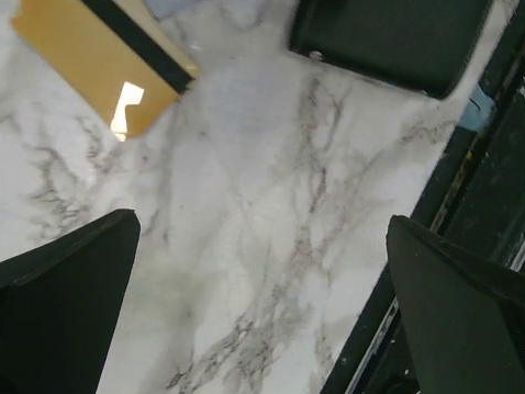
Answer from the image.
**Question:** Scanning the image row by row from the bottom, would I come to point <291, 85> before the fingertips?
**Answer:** No.

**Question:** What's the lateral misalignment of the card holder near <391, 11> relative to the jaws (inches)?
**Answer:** Right 2.8 in.

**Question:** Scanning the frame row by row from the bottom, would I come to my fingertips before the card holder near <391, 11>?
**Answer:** Yes.

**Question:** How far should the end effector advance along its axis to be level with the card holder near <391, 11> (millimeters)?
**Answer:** Approximately 145 mm.

